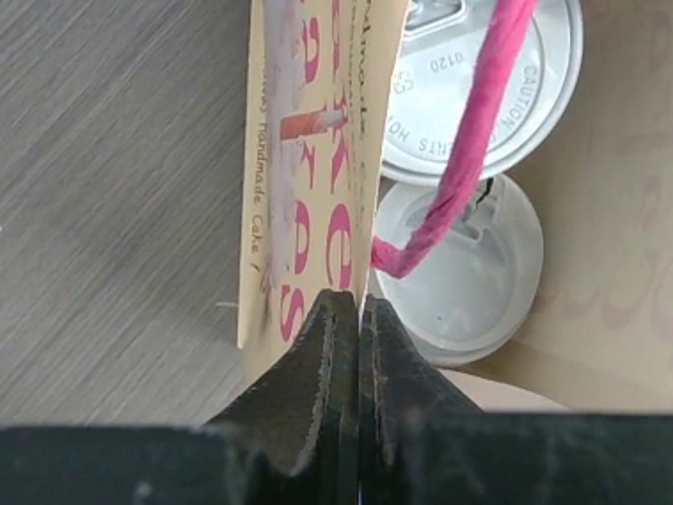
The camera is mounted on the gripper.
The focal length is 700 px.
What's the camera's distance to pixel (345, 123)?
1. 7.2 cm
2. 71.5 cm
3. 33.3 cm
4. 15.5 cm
4
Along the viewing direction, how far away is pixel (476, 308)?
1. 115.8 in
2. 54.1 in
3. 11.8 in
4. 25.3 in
3
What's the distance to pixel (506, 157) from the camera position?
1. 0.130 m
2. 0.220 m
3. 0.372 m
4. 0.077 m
2
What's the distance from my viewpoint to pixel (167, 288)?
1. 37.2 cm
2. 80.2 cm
1
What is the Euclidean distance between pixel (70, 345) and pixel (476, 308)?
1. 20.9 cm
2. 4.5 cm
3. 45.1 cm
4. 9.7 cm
1
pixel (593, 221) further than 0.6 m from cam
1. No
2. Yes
1
